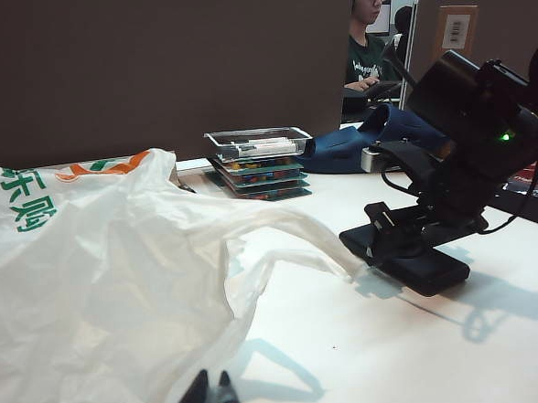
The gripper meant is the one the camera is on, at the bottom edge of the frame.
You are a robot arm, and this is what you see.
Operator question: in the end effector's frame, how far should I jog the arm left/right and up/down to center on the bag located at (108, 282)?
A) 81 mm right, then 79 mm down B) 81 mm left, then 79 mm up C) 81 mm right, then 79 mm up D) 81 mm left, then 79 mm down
D)

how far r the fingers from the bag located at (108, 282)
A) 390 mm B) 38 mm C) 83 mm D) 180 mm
D)

